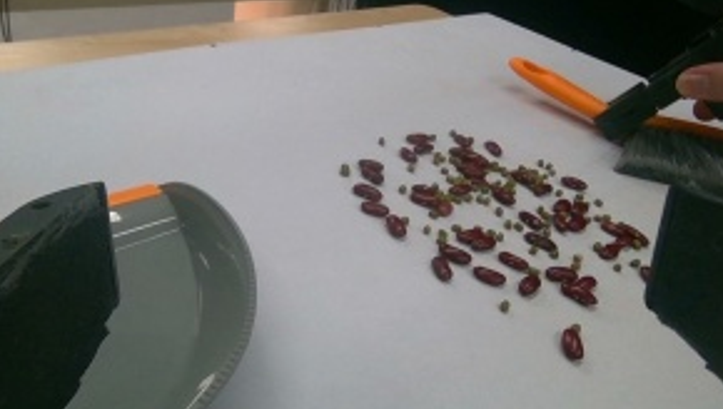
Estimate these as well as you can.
<question>If I'm looking through this camera, how far away is the point at [599, 21]?</question>
<answer>90.9 centimeters.</answer>
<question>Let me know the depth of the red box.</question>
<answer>Not found.</answer>
<question>Can the camera see the dustpan right now? True or false?</question>
<answer>True.</answer>
